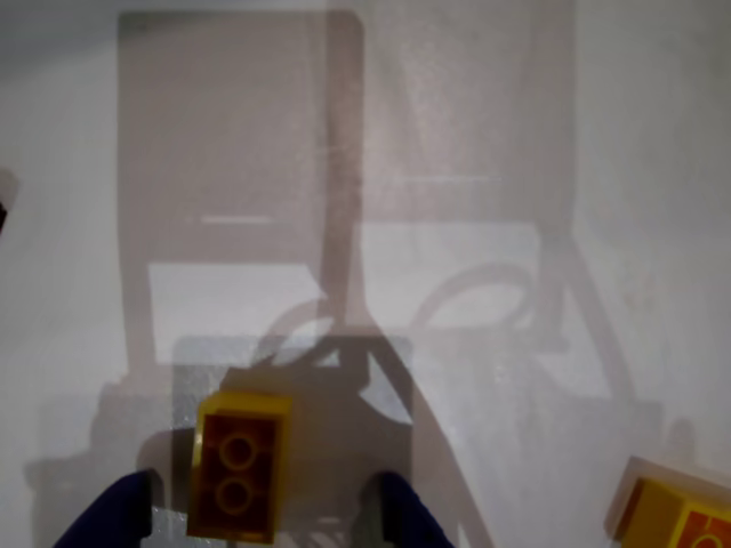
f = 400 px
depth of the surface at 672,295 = 10.5cm
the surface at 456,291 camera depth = 10.8cm
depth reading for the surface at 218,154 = 10.6cm
